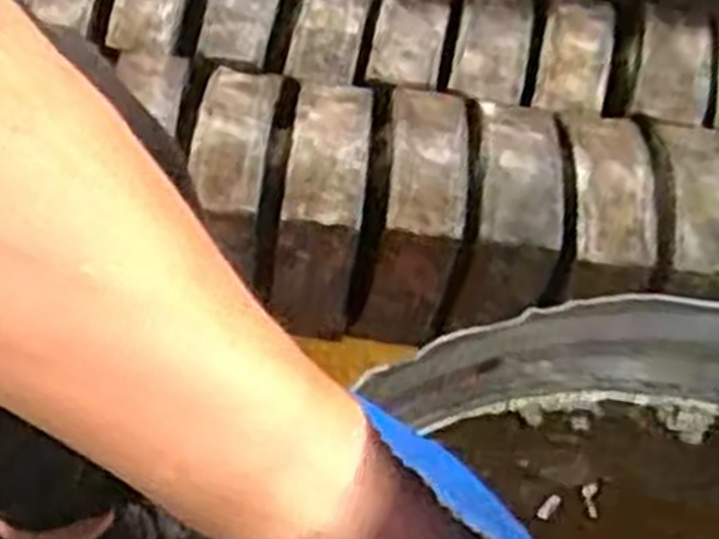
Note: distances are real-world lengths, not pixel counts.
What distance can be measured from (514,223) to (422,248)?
78mm

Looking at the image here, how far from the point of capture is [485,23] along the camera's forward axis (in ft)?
3.415

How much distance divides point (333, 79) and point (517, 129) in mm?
166

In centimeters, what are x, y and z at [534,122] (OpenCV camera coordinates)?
(14.7, -12.6, 97.8)

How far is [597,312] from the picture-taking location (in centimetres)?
53.3

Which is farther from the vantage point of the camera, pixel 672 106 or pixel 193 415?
pixel 672 106

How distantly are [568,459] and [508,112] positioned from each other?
18.53 inches

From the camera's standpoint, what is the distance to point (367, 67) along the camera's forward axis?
100.4cm

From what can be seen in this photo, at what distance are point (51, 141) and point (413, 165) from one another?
62.3 centimetres

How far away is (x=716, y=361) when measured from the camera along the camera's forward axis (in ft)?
1.896

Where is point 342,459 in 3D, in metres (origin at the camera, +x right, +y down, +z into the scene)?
(-0.006, 0.060, 0.347)

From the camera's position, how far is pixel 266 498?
0.339 meters

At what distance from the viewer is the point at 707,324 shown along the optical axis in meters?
0.548

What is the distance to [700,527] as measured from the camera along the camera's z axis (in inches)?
22.44

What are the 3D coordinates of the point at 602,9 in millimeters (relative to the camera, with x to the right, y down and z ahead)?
(224, -243, 1076)

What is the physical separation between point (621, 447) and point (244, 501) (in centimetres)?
30.3

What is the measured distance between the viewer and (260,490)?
0.338m

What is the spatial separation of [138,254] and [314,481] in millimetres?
91

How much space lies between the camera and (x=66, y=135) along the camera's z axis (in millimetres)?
302
